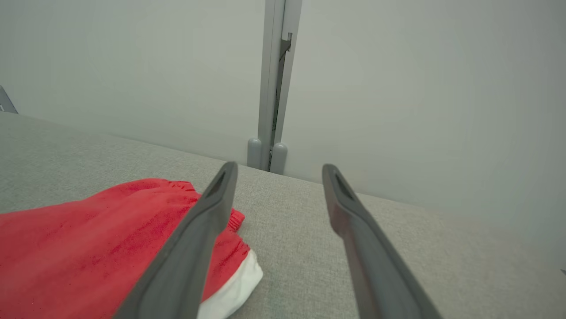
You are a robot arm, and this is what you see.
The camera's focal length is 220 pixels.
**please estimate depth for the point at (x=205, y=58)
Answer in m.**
about 0.49 meters

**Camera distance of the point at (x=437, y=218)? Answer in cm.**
about 30 centimeters

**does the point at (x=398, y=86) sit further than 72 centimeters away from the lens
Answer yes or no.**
no

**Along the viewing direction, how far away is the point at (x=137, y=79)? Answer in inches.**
about 22 inches

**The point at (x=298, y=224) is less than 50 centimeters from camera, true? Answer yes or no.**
yes

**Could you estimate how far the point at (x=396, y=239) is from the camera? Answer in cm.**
about 25 centimeters

